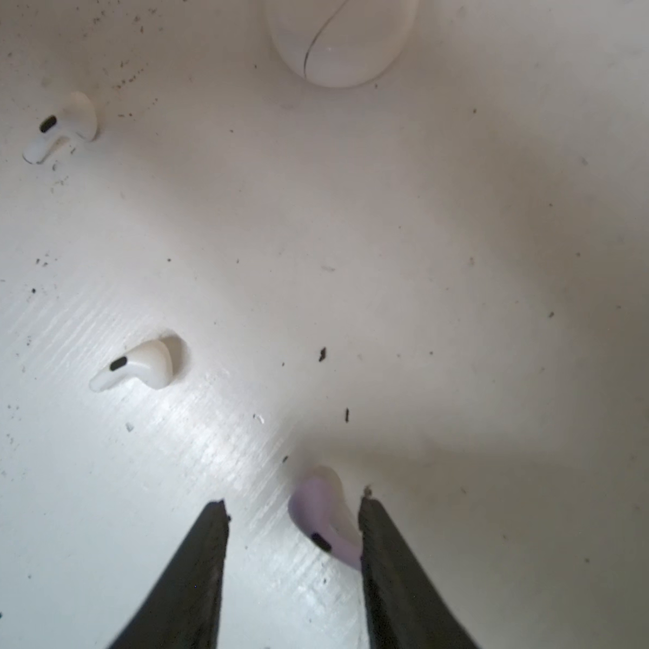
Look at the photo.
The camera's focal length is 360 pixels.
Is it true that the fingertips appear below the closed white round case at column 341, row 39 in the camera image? yes
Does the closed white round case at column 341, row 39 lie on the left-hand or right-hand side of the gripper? right
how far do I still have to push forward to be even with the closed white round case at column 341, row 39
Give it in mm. about 77 mm
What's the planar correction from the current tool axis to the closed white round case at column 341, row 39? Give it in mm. 17 mm right / 108 mm up
